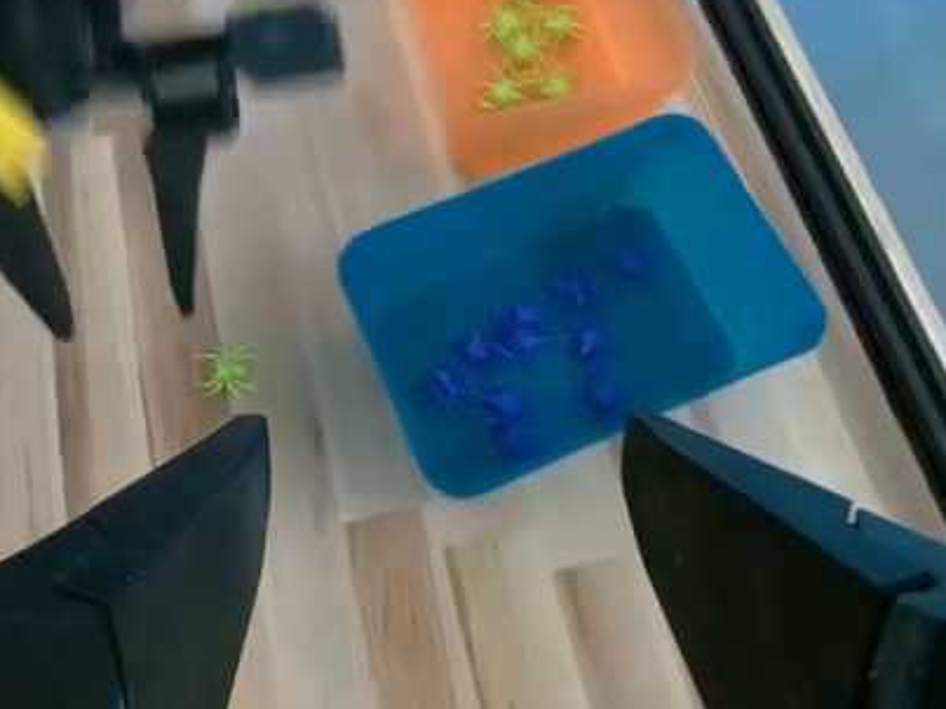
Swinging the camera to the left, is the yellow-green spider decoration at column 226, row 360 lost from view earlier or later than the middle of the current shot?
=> later
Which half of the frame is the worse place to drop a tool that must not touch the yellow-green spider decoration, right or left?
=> left
